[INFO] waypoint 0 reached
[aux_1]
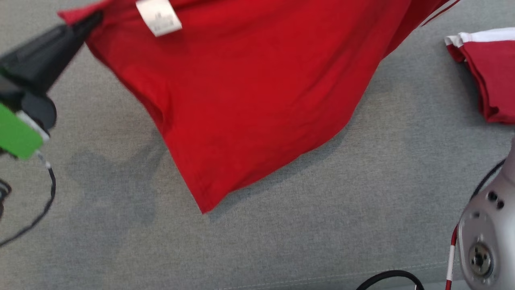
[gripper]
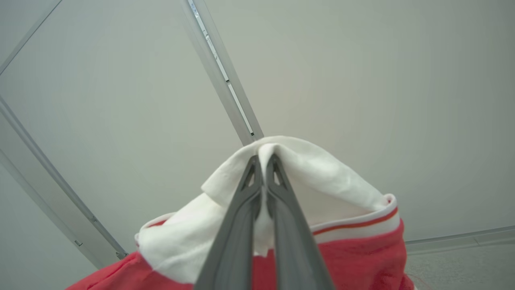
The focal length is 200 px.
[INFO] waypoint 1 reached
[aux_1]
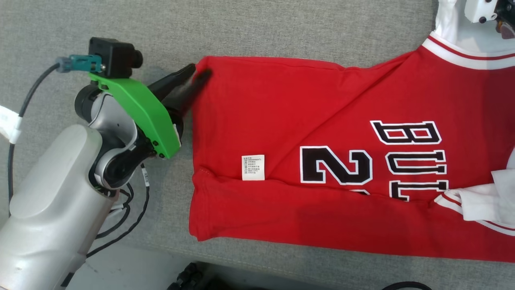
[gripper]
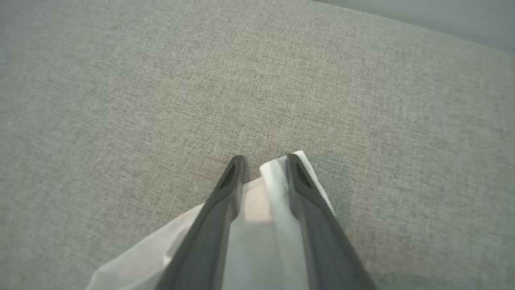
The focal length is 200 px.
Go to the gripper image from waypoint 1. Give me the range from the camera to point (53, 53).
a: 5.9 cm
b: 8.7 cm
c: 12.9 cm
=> c
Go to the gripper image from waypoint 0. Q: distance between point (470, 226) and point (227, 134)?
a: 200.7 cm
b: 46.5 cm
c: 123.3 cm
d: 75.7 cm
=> d
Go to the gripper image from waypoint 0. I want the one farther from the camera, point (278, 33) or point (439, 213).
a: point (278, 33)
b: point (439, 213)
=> b
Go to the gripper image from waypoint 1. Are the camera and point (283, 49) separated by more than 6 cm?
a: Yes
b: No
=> a
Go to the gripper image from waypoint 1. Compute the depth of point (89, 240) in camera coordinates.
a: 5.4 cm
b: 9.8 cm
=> b
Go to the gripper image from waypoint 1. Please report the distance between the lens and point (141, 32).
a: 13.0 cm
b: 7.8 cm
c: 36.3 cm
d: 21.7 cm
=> a
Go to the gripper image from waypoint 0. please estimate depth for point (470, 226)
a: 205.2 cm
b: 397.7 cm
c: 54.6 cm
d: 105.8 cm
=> c
